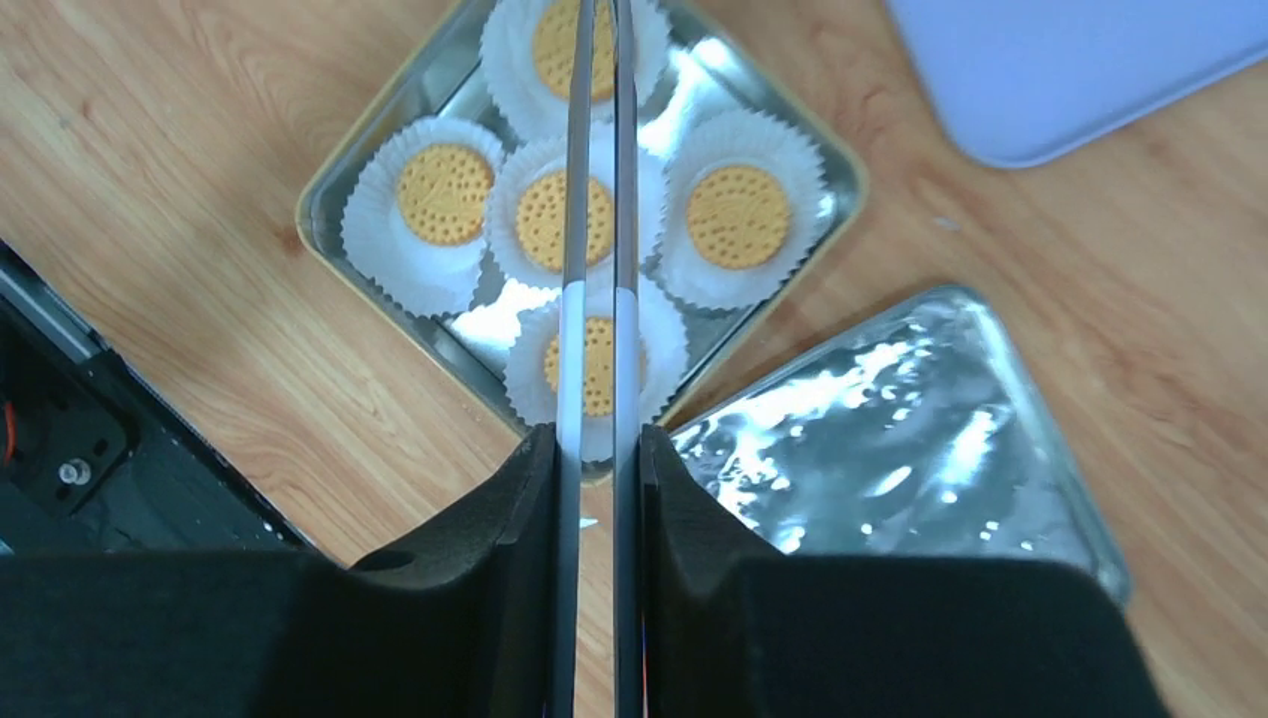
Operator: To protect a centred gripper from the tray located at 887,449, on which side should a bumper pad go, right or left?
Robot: right
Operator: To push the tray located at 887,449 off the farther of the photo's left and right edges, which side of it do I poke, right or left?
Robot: right
